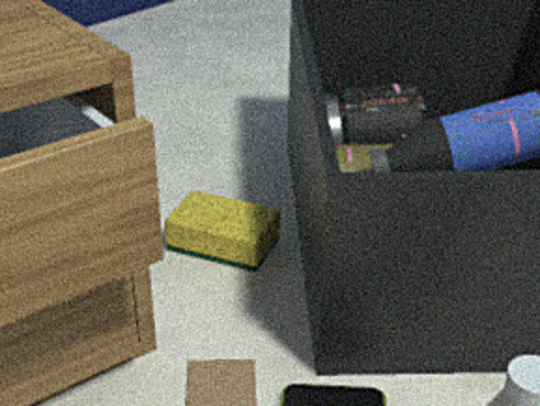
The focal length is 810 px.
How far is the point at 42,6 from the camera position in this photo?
1.904 ft

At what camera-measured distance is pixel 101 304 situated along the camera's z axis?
0.56 m

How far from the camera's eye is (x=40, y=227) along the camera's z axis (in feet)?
1.46

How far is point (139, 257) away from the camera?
1.639 feet

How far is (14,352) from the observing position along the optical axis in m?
0.53

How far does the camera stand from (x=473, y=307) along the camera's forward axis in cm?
58.0

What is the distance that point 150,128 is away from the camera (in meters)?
0.46

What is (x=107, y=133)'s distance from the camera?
1.478 feet

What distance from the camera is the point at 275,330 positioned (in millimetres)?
653
